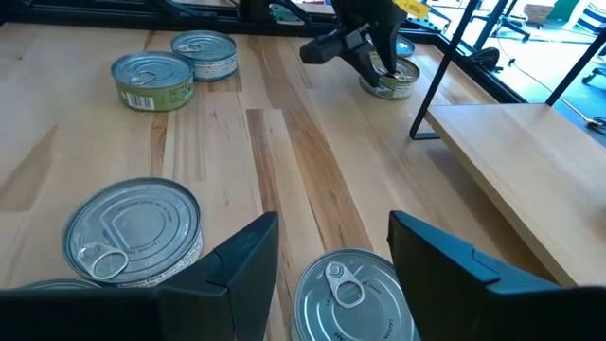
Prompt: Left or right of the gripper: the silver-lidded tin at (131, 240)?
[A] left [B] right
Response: [A]

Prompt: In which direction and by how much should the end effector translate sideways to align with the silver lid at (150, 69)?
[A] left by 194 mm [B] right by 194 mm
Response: [A]

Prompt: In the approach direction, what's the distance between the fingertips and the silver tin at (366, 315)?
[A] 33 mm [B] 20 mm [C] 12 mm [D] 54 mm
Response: [D]

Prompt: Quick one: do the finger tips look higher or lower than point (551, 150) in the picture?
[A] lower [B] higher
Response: [A]

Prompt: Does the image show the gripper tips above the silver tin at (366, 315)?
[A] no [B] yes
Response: [B]

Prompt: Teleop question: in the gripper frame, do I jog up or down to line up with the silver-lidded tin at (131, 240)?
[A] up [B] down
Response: [B]

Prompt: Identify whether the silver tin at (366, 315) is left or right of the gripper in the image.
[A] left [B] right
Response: [B]

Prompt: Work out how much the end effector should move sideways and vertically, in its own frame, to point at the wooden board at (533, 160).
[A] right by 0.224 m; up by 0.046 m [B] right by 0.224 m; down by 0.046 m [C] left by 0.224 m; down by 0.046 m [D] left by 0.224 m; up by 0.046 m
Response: [B]

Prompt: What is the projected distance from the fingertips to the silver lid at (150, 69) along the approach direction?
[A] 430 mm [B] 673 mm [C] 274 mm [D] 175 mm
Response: [C]

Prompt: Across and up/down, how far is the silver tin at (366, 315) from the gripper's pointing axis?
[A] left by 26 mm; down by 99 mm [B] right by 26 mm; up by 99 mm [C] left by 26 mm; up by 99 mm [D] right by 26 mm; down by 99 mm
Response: [D]

